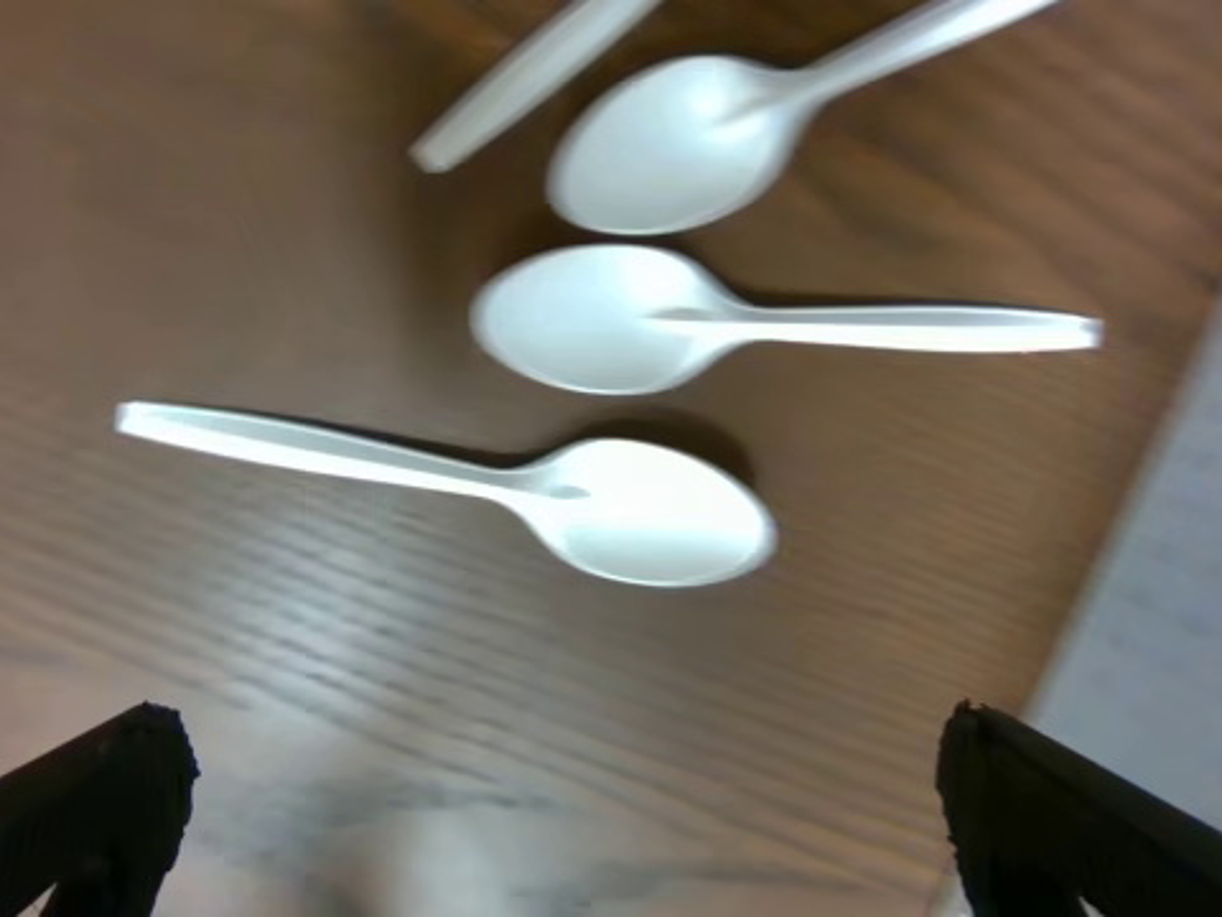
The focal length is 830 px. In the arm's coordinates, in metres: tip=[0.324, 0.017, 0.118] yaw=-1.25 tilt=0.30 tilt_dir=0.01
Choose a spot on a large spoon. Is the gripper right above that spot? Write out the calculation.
Large spoon: at (609, 319)
Going straight down, the gripper lands at: (507, 505)
Offset right in the image ~ 0.025 m
Offset up in the image ~ 0.049 m
Image right, in the arm's axes = (cos(yaw), sin(yaw)) = (cos(-1.25), sin(-1.25)) = (0.315, -0.949)
Image up, in the arm's axes = (-sin(yaw), cos(yaw)) = (0.949, 0.315)
Move = offset right * image right + offset up * image up = 0.025 * (0.315, -0.949) + 0.049 * (0.949, 0.315) = (0.054, -0.008) m
New position = tip + move = (0.324, 0.017) + (0.054, -0.008) = (0.378, 0.009) m
Distance to move = sqrt(0.054**2 + (-0.008)**2) = 0.055 m
Lined up (within 0.02 m)? 0.055 >= 0.02, so no
